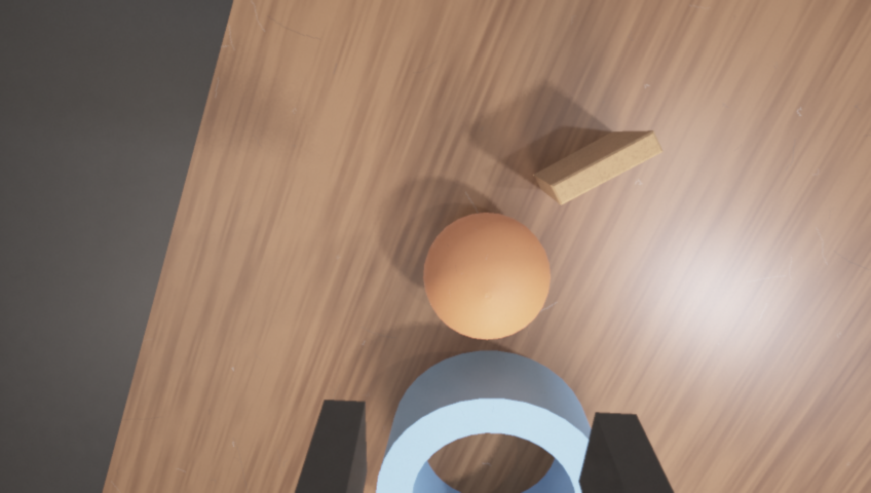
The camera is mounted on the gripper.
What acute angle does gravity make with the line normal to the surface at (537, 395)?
Approx. 90°.
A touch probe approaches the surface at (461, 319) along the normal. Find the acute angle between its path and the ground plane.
Approx. 53°.
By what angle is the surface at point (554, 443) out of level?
Approx. 0°.
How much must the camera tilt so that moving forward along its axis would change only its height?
Approx. 14°.
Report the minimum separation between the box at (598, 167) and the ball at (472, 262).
Approx. 1.7 centimeters.
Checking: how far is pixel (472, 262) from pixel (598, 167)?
Approx. 5.9 centimeters.
